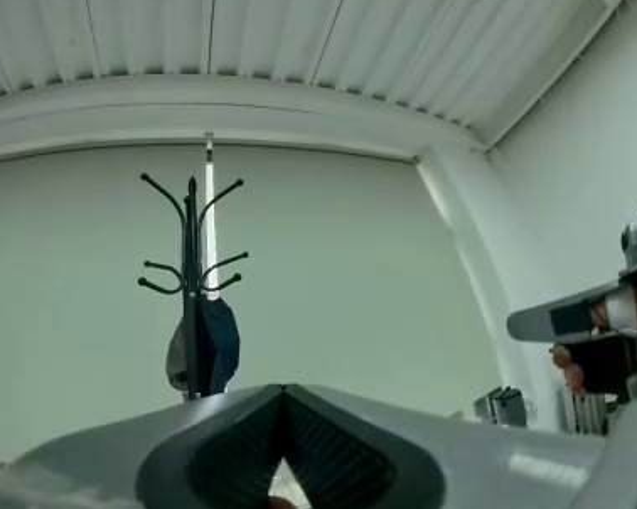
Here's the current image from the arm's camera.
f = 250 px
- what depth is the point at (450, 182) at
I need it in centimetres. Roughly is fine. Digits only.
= 185
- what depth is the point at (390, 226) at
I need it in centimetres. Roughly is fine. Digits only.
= 165
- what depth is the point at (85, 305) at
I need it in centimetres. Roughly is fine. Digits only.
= 82
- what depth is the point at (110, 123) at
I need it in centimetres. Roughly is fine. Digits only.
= 113
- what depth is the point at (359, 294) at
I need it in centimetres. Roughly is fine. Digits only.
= 134
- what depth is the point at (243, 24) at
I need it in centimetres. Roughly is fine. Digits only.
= 112
